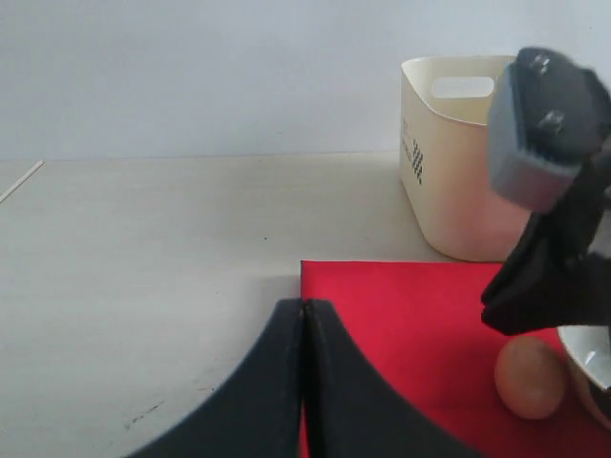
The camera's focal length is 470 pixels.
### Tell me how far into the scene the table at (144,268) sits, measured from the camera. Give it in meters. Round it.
0.47 m.

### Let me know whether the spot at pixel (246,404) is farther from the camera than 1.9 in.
Yes.

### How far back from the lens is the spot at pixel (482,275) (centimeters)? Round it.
43 cm.

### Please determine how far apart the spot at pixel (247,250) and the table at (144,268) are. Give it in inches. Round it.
4 in.

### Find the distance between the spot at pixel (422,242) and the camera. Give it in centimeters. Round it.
50 cm.

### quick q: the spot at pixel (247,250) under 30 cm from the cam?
No.

